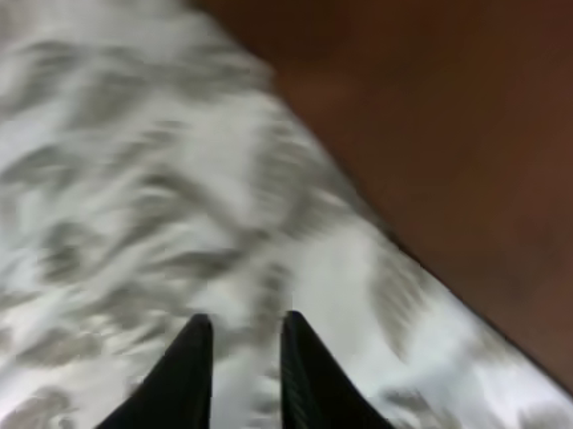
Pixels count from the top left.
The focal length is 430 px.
end effector approach distance the fabric located at 85,190 (inches) = 9.3
the fabric located at 85,190 left/right of gripper = left
